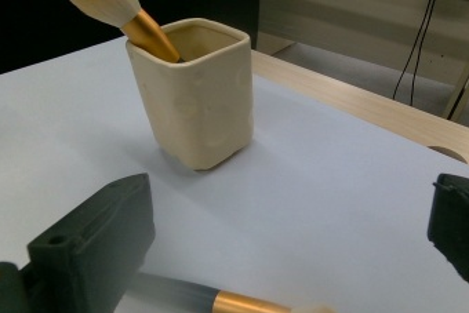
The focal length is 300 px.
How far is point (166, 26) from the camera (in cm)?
26.3
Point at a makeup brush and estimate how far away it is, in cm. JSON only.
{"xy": [141, 24], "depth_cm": 22.3}
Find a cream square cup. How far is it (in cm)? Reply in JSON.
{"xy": [196, 91], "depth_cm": 22.2}
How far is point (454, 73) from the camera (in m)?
1.224
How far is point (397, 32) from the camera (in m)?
1.253
